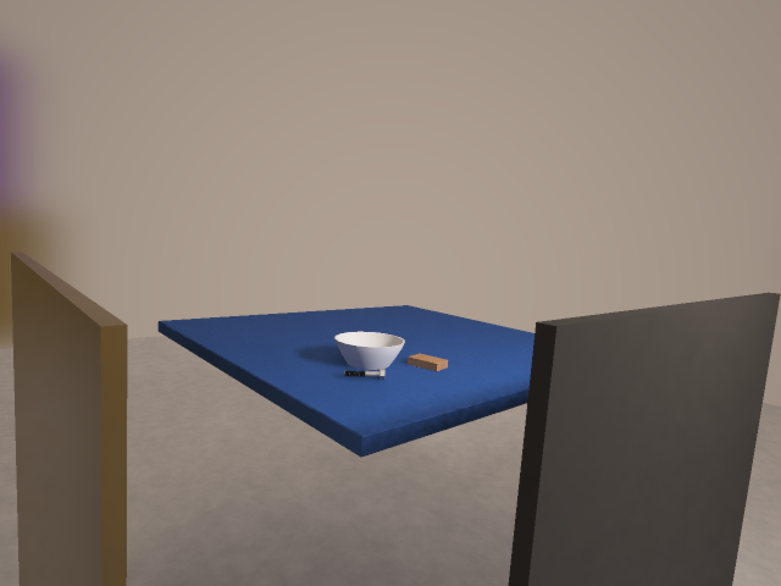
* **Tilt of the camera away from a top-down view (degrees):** 83
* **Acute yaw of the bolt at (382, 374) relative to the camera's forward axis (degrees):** 83
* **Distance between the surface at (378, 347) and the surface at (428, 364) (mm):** 121
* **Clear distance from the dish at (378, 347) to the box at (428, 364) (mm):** 25
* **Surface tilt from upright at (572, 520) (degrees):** 0
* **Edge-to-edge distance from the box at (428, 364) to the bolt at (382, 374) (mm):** 114
